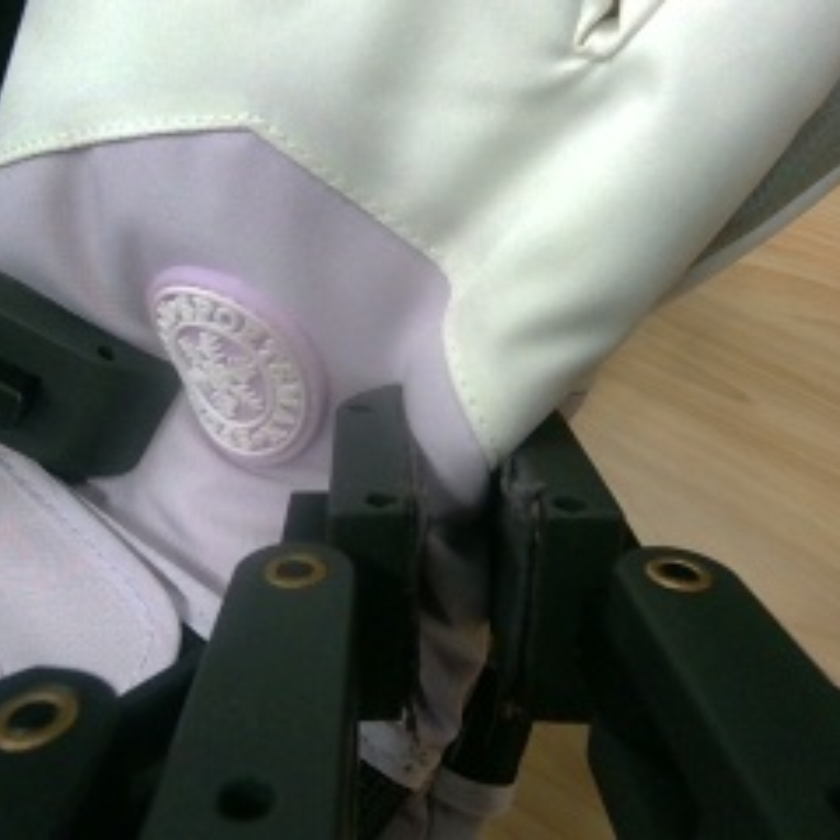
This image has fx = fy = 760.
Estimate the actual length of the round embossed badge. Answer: around 25 mm
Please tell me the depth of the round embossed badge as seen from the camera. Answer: around 93 mm
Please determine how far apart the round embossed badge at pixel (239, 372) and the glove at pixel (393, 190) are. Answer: around 28 mm
